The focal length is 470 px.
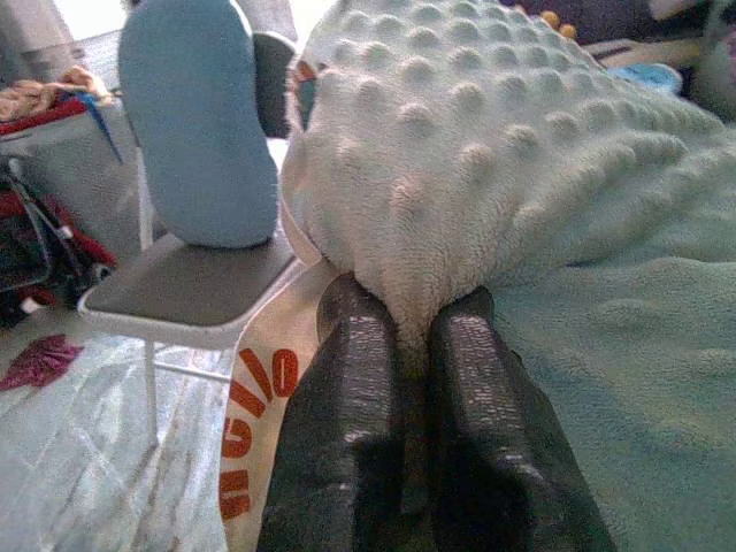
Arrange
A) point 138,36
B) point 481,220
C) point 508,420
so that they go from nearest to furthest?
point 508,420 → point 481,220 → point 138,36

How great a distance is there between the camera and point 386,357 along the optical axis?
6.8 cm

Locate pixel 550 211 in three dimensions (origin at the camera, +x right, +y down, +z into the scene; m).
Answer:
(0.037, -0.013, 0.098)

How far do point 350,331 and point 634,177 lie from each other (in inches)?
3.52

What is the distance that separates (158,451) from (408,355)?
1116 millimetres

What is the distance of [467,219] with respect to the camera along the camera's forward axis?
8.9 centimetres

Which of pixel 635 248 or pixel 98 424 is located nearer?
pixel 635 248

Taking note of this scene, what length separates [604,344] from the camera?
9.8 centimetres

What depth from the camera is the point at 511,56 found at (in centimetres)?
12.9

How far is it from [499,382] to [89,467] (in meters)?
1.212

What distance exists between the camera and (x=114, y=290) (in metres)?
0.846

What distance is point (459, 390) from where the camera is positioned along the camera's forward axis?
6.5 centimetres

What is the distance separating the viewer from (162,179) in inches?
34.10

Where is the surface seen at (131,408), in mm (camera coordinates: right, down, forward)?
(-585, 327, 1130)

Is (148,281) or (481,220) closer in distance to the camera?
(481,220)

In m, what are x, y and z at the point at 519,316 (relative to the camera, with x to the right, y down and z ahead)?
(0.032, 0.009, 0.101)

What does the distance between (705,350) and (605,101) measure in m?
0.071

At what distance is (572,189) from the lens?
0.335 ft

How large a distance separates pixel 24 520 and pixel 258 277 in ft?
2.346

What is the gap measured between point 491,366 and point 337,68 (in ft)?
0.304

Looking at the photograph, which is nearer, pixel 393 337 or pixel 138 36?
pixel 393 337

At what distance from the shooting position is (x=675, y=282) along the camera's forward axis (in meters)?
0.102

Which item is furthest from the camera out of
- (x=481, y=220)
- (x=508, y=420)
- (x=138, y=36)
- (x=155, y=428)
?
(x=155, y=428)
